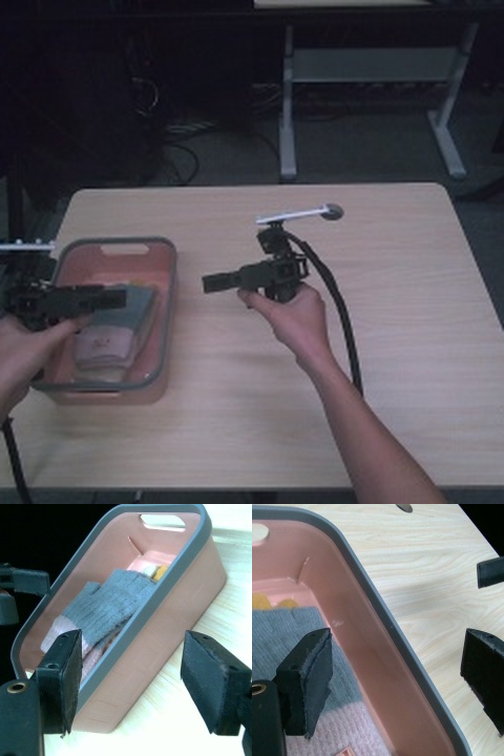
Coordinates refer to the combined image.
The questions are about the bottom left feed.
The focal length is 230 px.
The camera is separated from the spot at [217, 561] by 24 cm.
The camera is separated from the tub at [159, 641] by 23 cm.
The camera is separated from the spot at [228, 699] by 7 cm.
